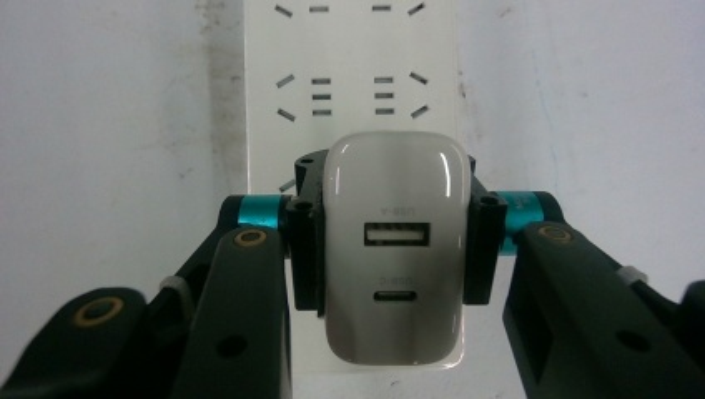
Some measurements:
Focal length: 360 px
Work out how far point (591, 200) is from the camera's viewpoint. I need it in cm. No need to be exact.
18
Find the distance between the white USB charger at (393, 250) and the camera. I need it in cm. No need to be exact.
9
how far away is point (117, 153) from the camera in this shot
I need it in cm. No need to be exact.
17
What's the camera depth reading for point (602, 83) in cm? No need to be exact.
18
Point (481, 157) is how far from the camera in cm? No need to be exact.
18
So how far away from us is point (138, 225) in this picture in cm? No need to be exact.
17
